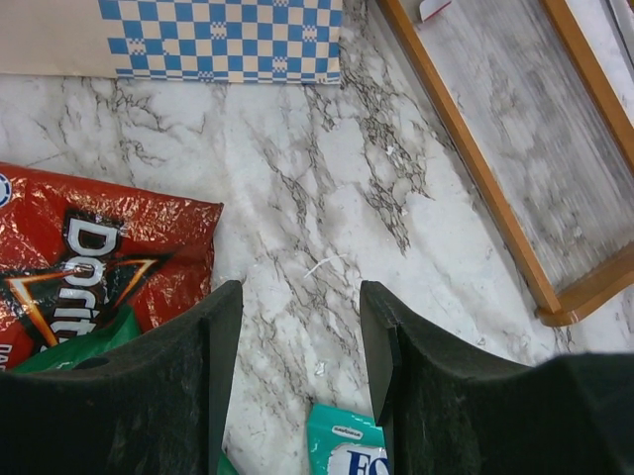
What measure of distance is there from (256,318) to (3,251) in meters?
0.166

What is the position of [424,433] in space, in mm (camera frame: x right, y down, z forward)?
(19, 35, 70)

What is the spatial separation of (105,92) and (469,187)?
1.022ft

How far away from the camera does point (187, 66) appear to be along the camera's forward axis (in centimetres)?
29.9

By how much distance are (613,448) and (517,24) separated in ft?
1.522

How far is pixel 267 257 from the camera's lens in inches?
12.01

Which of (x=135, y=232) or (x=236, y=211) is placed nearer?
(x=135, y=232)

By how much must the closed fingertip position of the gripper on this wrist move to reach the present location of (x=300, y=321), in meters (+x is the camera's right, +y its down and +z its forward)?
(-0.007, 0.046, 0.156)

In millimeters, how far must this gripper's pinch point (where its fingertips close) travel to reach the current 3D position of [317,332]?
167

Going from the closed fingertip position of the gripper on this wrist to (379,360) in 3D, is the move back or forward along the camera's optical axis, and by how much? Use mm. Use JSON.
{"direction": "back", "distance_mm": 43}

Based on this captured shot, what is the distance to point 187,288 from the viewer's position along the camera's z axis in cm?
27.0

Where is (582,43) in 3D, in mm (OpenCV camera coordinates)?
(263, -196, 384)

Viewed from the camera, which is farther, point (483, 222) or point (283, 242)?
point (483, 222)

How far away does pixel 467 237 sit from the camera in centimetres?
34.7

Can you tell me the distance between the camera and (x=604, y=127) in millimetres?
396

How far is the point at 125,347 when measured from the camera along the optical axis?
0.084 meters

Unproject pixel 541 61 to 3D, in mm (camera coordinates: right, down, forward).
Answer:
(225, -180, 391)

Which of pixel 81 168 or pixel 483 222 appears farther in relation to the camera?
pixel 483 222

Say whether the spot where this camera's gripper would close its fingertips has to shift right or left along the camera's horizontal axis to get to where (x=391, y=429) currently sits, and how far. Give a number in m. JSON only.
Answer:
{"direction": "right", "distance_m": 0.025}

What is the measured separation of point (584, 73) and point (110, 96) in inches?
16.90

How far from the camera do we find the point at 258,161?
1.027 feet

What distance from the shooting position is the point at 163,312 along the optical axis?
0.871 feet

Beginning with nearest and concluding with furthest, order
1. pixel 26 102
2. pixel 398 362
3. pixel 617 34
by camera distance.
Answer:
pixel 398 362
pixel 26 102
pixel 617 34

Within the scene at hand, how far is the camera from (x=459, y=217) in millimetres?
348

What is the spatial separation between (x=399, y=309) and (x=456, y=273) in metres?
0.250

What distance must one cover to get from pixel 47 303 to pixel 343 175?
230 millimetres

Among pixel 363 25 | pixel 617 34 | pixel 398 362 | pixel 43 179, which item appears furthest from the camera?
pixel 617 34
